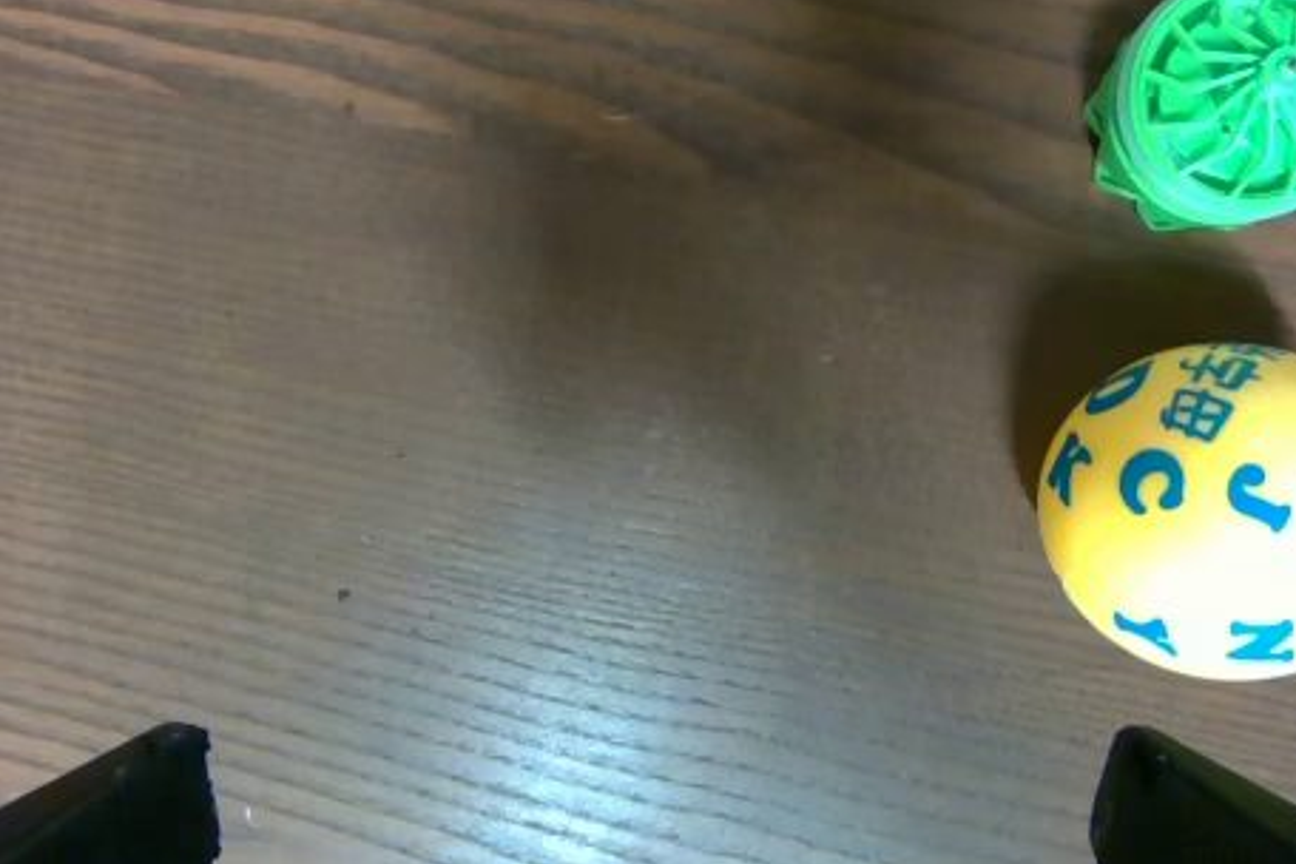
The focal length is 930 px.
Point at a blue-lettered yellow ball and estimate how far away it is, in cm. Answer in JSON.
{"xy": [1232, 481], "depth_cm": 15.7}
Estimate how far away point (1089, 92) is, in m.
0.215
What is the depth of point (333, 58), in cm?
22.6
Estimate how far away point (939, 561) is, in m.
0.222
